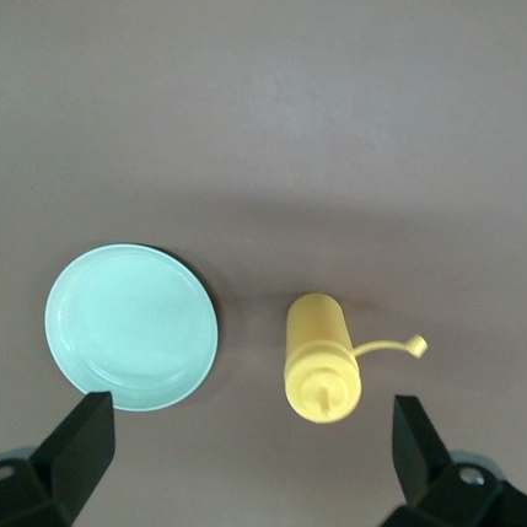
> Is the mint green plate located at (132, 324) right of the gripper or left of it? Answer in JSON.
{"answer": "left"}
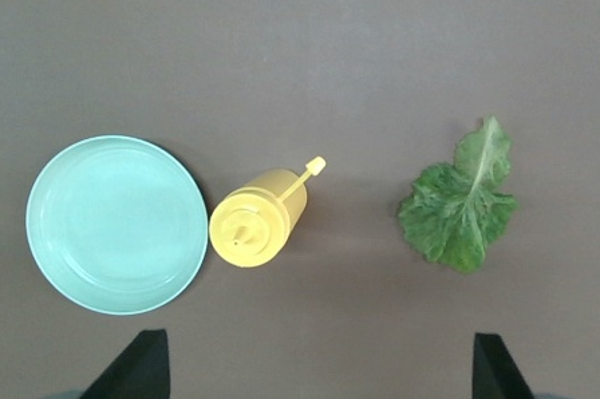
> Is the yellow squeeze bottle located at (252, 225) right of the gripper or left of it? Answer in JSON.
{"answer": "left"}
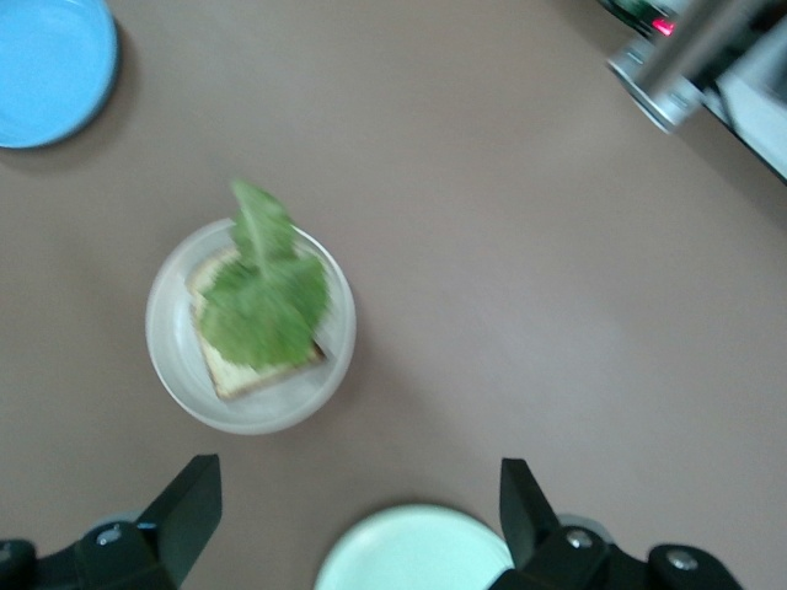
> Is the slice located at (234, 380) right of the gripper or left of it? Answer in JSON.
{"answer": "left"}
